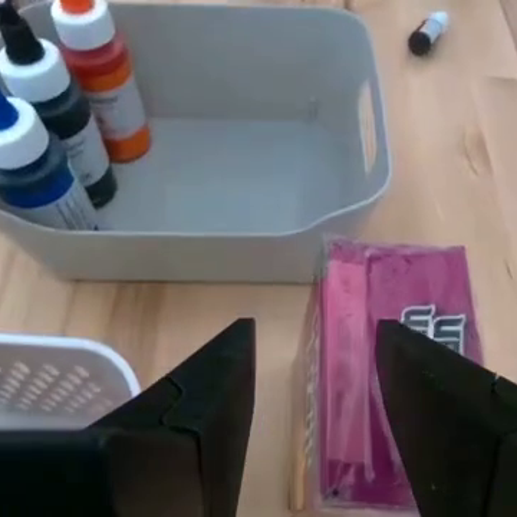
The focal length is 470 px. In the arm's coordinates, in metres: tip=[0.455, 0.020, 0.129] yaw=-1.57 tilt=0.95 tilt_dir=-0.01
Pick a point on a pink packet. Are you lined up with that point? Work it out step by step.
Pink packet: pixel (349, 365)
Spot straight below the gripper: (315, 364)
Error right in the picture ≈ 0.009 m
Error up in the picture ≈ -0.001 m
Picture right, in the arm's axes = (cos(yaw), sin(yaw)) = (cos(-1.57), sin(-1.57)) = (0.001, -1.000)
Picture up, in the arm's axes = (-sin(yaw), cos(yaw)) = (1.000, 0.001)
Move = error right · picture right + error up · picture up = 0.009 · (0.001, -1.000) + (-0.001) · (1.000, 0.001) = (-0.001, -0.009) m
Goal = tip + move = (0.455, 0.020) + (-0.001, -0.009) = (0.454, 0.011) m
Length of the move = √((-0.001)² + (-0.009)²) = 0.009 m
Lined up (within 0.02 m)? 0.009 < 0.02, so yes
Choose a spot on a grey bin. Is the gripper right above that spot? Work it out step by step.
Grey bin: pixel (231, 160)
Spot straight below the gripper: (315, 364)
Error right in the picture ≈ -0.038 m
Error up in the picture ≈ 0.180 m
Picture right, in the arm's axes = (cos(yaw), sin(yaw)) = (cos(-1.57), sin(-1.57)) = (0.001, -1.000)
Picture up, in the arm's axes = (-sin(yaw), cos(yaw)) = (1.000, 0.001)
Move = error right · picture right + error up · picture up = -0.038 · (0.001, -1.000) + 0.180 · (1.000, 0.001) = (0.180, 0.038) m
Goal = tip + move = (0.455, 0.020) + (0.180, 0.038) = (0.635, 0.058) m
Length of the move = √(0.180² + 0.038²) = 0.184 m
Lined up (within 0.02 m)? 0.184 ≥ 0.02, so no
